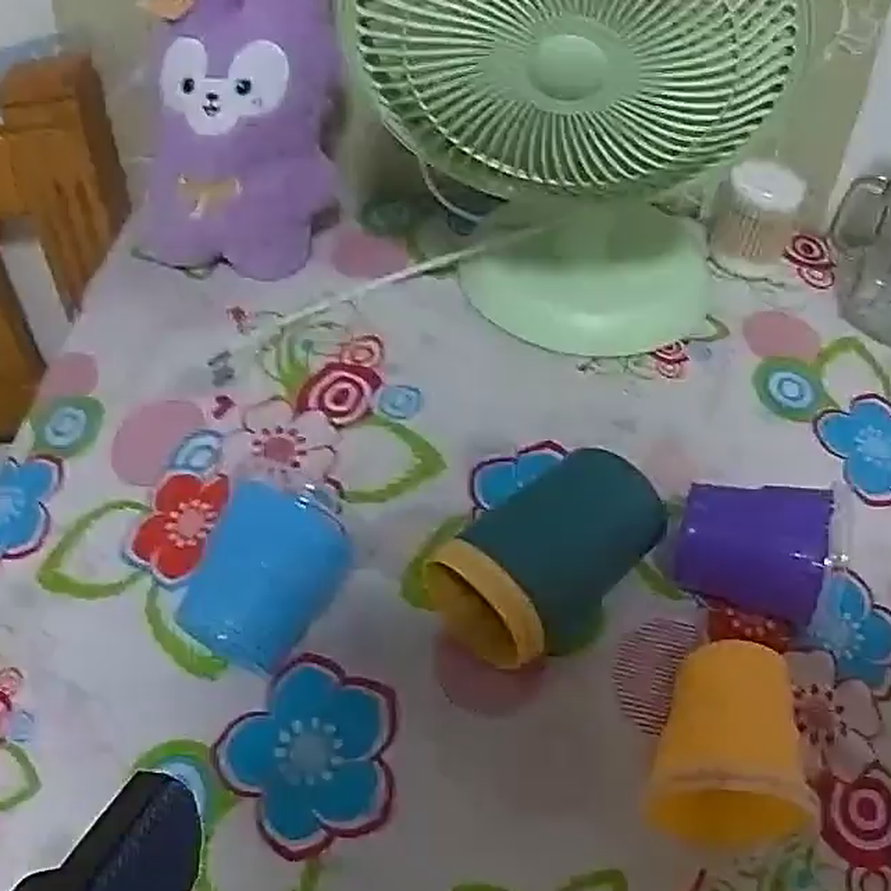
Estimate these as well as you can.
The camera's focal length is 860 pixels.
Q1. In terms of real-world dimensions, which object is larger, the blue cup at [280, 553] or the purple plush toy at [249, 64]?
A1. purple plush toy

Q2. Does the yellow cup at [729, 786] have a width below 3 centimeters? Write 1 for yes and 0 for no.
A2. 0

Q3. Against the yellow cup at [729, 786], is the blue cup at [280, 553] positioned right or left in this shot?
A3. left

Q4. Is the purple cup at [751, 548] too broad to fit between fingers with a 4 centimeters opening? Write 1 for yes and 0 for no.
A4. 1

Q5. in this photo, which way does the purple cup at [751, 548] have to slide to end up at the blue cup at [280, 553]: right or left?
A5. left

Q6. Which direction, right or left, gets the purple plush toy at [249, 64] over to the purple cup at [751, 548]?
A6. right

